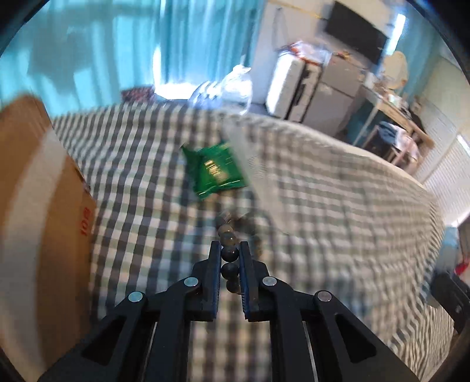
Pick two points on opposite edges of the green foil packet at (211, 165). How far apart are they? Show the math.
True size ≈ 5.3 cm
Opposite edges: (189, 173), (233, 159)
Size in pixels = √((233 − 189)² + (173 − 159)²) = 46 px
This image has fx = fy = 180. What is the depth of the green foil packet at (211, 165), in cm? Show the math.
Depth = focal length × true size ÷ size in pixels = 180 × 5.3 ÷ 46 = 20.7 cm
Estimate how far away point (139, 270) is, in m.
0.14
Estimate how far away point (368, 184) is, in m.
0.23
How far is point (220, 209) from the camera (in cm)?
19.0
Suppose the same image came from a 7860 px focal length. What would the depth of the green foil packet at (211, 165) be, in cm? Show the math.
Depth = focal length × true size ÷ size in pixels = 7860 × 5.3 ÷ 46 = 905.6 cm
